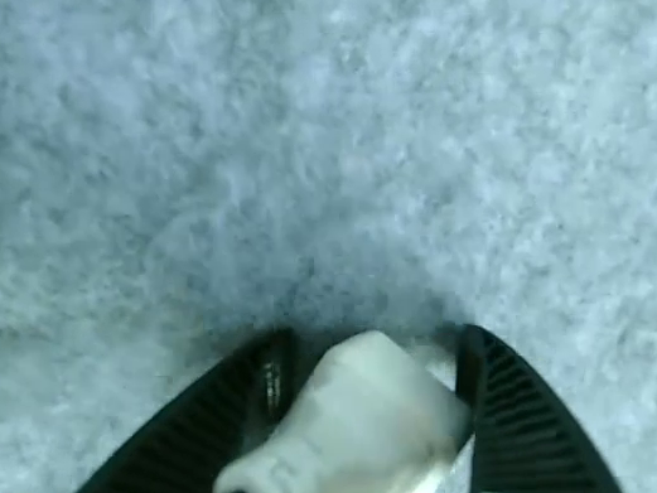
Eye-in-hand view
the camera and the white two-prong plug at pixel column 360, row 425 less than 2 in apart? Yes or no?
No
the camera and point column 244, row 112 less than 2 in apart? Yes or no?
No
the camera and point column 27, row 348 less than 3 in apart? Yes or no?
No
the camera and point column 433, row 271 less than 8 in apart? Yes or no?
Yes
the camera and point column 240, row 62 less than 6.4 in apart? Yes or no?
Yes
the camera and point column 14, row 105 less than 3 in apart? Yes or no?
No
